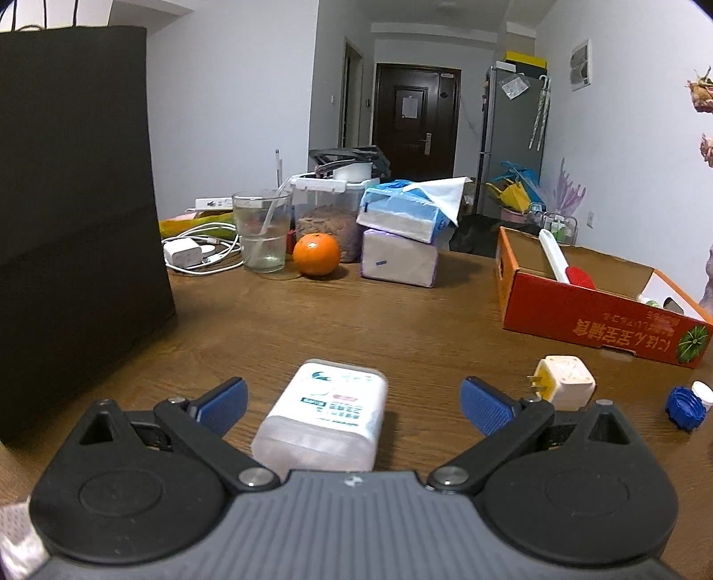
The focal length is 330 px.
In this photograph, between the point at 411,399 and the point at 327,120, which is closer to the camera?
the point at 411,399

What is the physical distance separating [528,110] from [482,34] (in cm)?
197.5

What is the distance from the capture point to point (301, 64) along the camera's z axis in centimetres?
217.7

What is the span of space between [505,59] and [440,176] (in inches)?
83.79

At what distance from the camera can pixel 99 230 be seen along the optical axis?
0.225m

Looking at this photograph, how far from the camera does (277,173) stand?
2.602 m

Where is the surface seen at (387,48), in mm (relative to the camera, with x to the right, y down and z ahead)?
(451, -3437, 3660)

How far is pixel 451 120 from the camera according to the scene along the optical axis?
3959 millimetres

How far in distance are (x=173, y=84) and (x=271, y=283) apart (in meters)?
3.283

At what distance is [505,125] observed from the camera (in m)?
2.414

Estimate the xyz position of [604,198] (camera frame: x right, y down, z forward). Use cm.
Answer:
(133.0, -53.2, 136.0)

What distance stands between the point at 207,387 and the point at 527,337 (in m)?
0.328

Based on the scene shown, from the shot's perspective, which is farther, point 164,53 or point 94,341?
point 164,53

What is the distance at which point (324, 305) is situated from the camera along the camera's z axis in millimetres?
382

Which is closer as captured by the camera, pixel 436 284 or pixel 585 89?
pixel 436 284

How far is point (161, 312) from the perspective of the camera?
0.318 meters

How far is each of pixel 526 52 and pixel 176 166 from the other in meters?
3.825

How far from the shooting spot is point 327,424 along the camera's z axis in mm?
170

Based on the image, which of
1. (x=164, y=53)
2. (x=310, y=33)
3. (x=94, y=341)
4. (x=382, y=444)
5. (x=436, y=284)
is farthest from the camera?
(x=164, y=53)

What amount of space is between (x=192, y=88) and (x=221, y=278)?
3.034 metres

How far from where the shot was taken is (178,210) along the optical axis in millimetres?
2934

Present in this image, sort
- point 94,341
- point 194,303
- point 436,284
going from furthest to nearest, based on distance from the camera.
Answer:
point 436,284
point 194,303
point 94,341

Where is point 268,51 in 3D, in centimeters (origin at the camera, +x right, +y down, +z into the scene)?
(-72.6, -204.5, 215.5)
